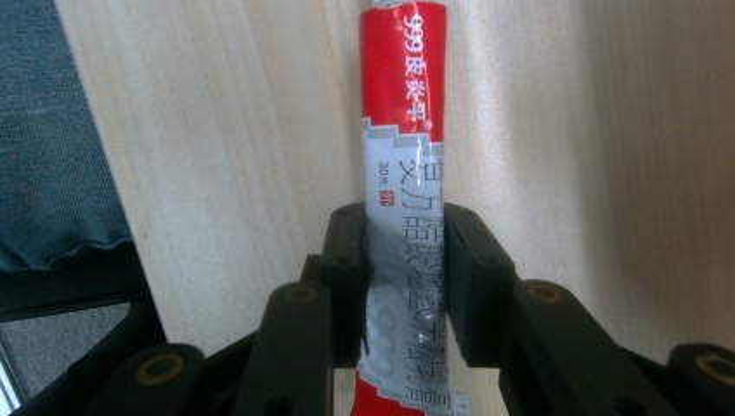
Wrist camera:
1. What's the depth of the red-and-silver tube at (x=403, y=130) in this frame, in m? Format: JSON
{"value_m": 0.074}
2. depth of the spot at pixel (x=425, y=314)
(Unit: m) Format: JSON
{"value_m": 0.083}
3. How far away does the spot at pixel (x=730, y=181) sit from the point where this was shot, in m? Format: JSON
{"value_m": 0.111}
4. Depth of the spot at pixel (x=500, y=68) from the viewer, in m? Format: JSON
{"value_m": 0.107}
5. How far away from the viewer does the spot at pixel (x=144, y=184) sit, in m? Format: JSON
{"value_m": 0.114}
